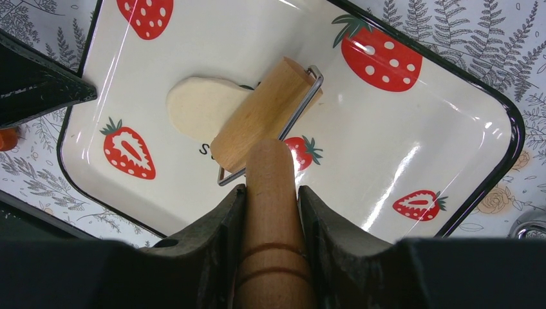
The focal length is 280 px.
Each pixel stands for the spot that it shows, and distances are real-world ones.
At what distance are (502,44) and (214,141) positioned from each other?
0.782ft

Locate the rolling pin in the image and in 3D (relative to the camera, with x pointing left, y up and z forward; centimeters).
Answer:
(261,116), at (1.1, 3.2, 21.7)

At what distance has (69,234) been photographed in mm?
317

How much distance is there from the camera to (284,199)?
0.126 meters

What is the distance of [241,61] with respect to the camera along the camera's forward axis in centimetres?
23.6

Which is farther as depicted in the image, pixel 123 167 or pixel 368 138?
pixel 123 167

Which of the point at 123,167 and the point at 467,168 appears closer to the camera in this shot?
the point at 467,168

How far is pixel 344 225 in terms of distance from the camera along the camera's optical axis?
0.091m

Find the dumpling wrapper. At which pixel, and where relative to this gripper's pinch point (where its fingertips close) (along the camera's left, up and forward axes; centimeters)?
(203, 109), offset (6.4, 6.2, 9.9)

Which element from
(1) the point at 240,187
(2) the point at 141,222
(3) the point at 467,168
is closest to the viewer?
(1) the point at 240,187

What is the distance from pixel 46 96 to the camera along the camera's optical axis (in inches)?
8.66

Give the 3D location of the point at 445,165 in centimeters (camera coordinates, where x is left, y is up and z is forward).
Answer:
(-14.8, -0.6, 24.0)

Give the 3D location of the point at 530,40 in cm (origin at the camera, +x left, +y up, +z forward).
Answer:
(-19.1, 8.8, 20.8)

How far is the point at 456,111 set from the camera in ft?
0.741

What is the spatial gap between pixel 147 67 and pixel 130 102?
0.038m

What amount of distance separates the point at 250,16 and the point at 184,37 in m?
0.060

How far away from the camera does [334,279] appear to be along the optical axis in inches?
2.64

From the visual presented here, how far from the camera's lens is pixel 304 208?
0.122 metres

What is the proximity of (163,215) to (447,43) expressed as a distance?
0.304m
